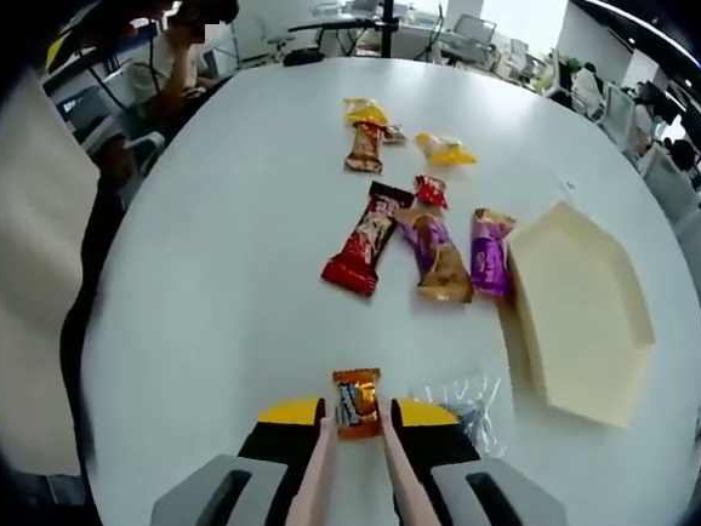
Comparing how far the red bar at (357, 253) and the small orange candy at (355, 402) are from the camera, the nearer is the small orange candy.
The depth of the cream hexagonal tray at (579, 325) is 14.8 cm.
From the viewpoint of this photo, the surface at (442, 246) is 15.7 cm away.
